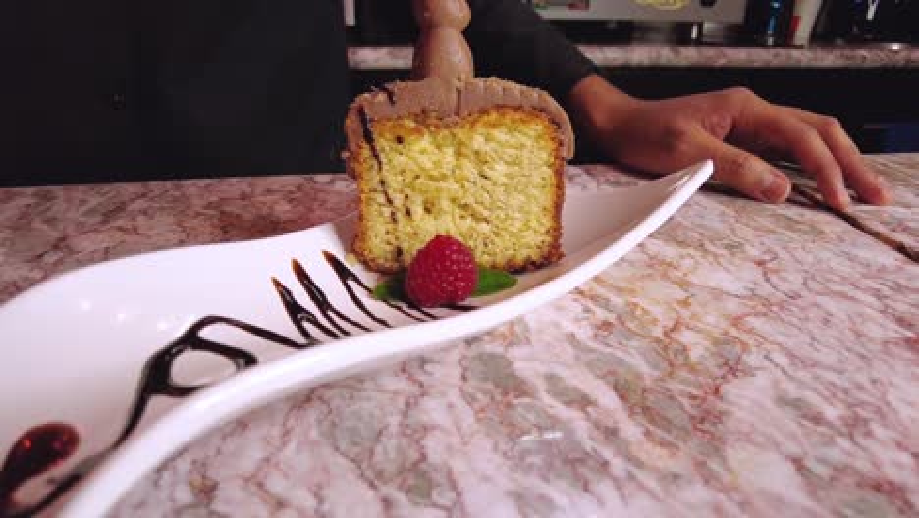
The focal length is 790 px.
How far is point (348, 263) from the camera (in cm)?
24.9
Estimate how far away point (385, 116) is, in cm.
24.4
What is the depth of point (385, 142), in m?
0.247
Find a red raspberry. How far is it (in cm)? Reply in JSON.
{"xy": [440, 273], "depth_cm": 22.7}
